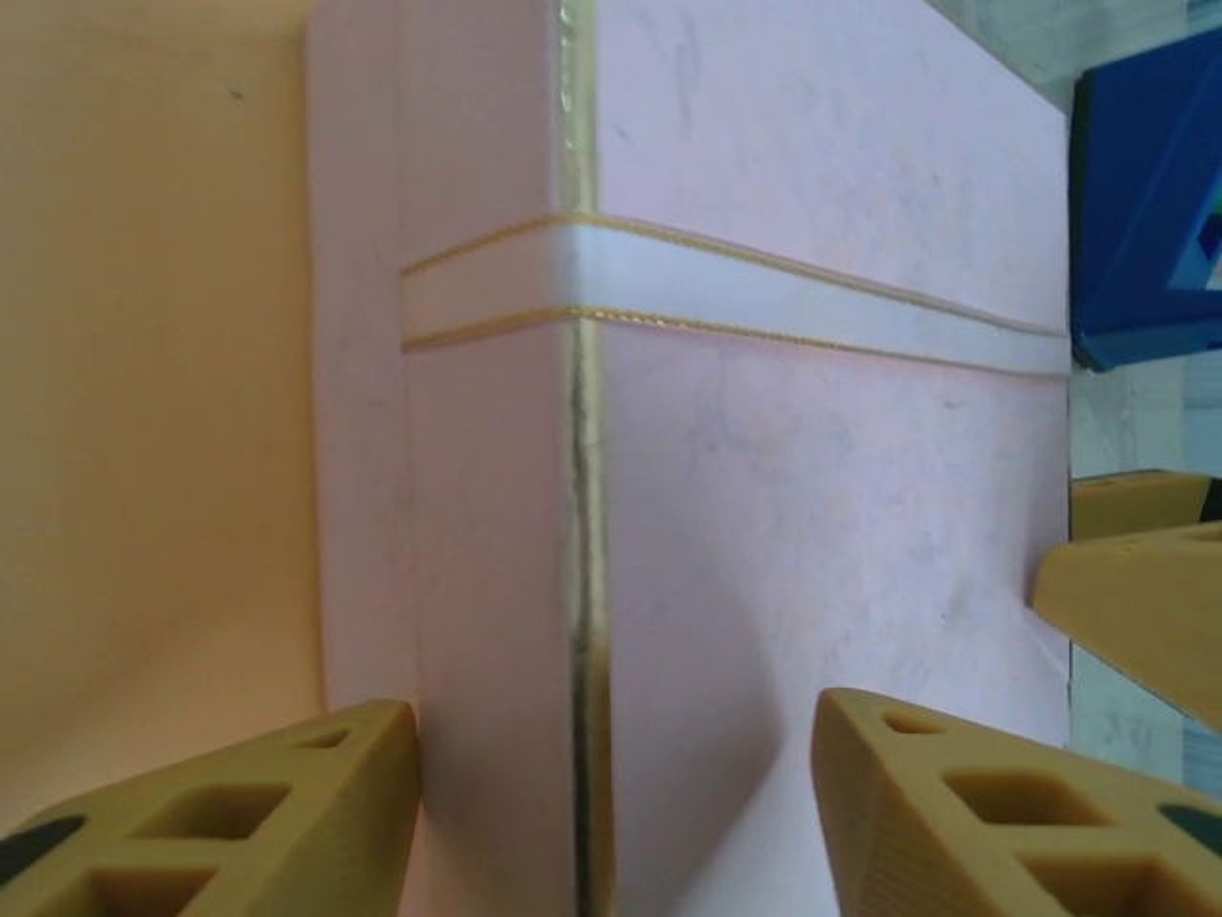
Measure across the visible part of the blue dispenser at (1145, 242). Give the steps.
True size ≈ 15.2 cm
Opposite edges: (1145, 52), (1145, 360)
Size in the image = 360 - 52 = 308 px
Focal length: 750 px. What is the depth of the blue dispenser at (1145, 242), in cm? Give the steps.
Depth = focal length × true size / size in the image = 750 × 15.2 / 308 = 37.0 cm
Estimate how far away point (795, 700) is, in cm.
9.7
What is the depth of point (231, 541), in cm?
11.6
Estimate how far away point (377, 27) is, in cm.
9.7
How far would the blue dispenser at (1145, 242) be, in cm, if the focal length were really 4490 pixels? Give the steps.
Depth = focal length × true size / size in the image = 4490 × 15.2 / 308 = 221.6 cm
